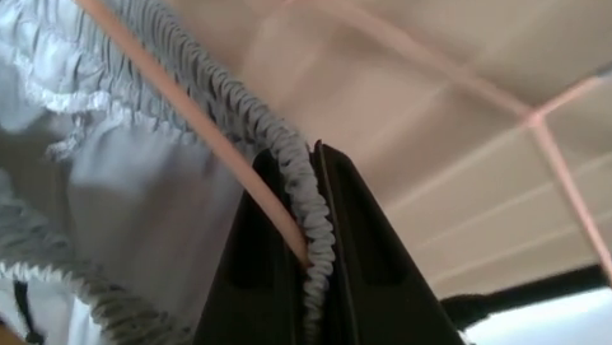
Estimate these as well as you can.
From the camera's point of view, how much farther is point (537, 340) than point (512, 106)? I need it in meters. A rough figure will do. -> 0.57 meters
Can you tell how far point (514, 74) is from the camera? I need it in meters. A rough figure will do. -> 0.47 meters
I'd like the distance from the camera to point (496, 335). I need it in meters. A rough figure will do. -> 1.16 meters
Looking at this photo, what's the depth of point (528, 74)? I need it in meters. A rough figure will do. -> 0.47 meters
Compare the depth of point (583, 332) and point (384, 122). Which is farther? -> point (583, 332)
